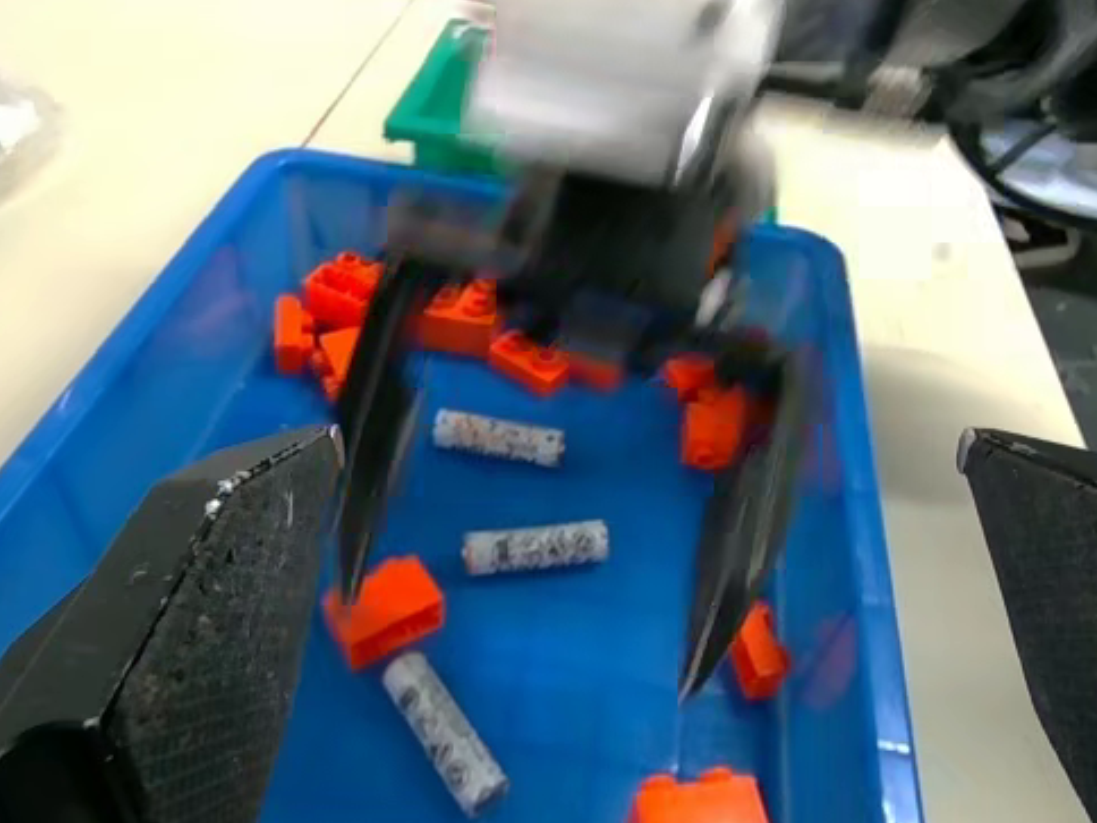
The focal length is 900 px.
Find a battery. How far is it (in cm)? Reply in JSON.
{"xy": [474, 778], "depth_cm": 23.1}
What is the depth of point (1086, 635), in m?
0.077
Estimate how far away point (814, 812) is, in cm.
22.0
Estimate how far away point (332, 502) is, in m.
0.097
